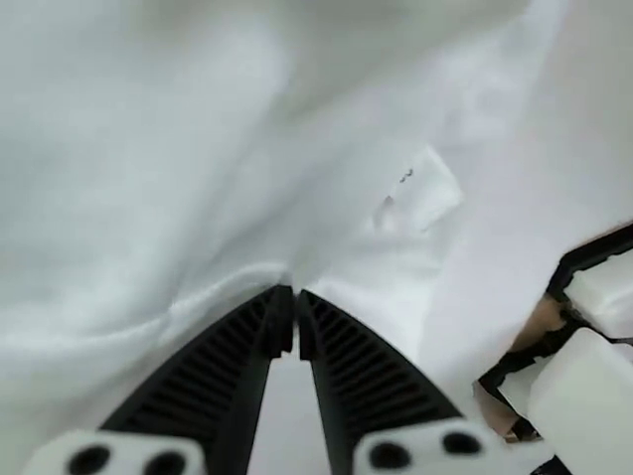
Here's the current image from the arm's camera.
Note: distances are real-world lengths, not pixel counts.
The distance separating pixel (424, 52) and pixel (275, 154) is roughly 4 centimeters.
Measured from the camera, the farther of pixel (451, 86) and pixel (295, 391) is pixel (295, 391).
The range offset of pixel (304, 380) beyond pixel (27, 359) is 4 centimeters.
From the viewpoint of this photo, pixel (275, 154) is 11 centimeters away.
The camera depth at pixel (188, 188) is 11 centimeters.
Relative to the camera, pixel (424, 52) sits at a depth of 11 centimeters.
Pixel (27, 359) and pixel (304, 380) sit about 8 centimeters from each other.
